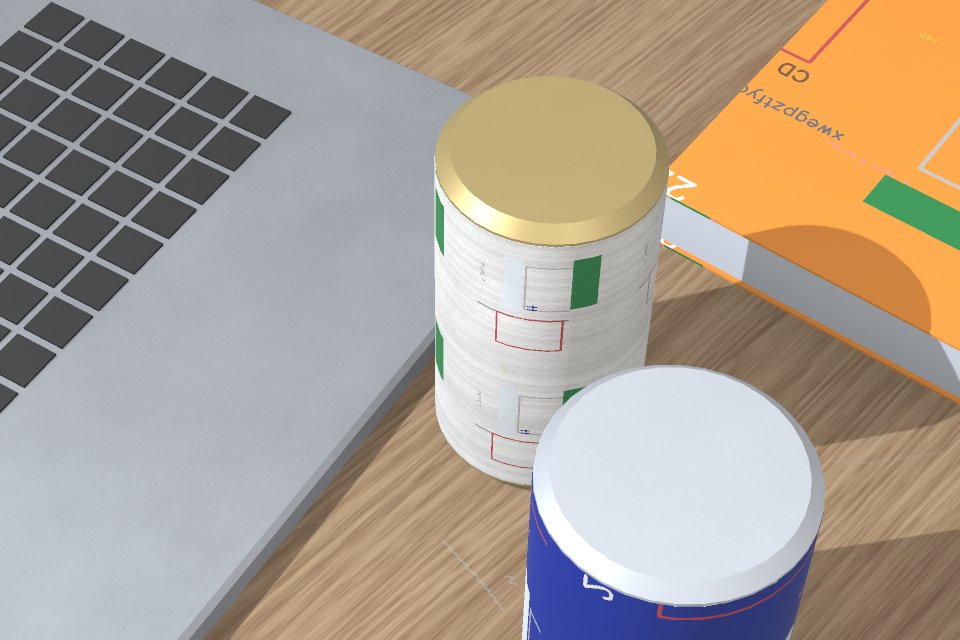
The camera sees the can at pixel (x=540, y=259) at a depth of fifty-four centimetres.
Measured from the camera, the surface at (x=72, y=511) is sixty centimetres away.
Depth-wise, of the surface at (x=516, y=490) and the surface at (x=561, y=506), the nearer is the surface at (x=561, y=506).
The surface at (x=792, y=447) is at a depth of fifty centimetres.
